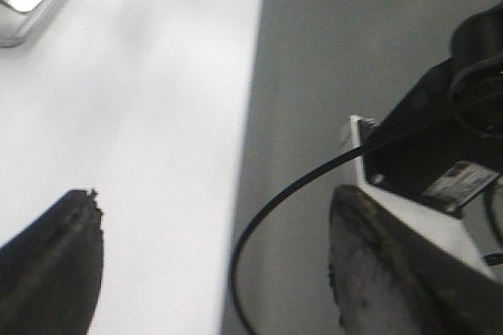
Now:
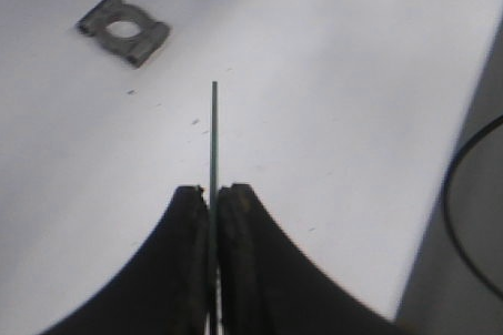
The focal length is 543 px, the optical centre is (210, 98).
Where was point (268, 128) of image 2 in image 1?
out of view
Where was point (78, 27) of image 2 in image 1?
out of view
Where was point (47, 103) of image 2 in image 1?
out of view
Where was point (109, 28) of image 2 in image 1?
out of view
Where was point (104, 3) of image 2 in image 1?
out of view
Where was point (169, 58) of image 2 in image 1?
out of view
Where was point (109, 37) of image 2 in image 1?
out of view
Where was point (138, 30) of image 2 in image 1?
out of view
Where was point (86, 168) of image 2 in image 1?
out of view
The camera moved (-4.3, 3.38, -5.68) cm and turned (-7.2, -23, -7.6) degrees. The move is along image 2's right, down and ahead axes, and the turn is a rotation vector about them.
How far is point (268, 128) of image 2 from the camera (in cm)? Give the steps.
Same point in image 1: out of view, so can't triangulate
Estimated depth ≈ 36.8 cm
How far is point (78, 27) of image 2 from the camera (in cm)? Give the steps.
Same point in image 1: out of view, so can't triangulate
Estimated depth ≈ 37.3 cm
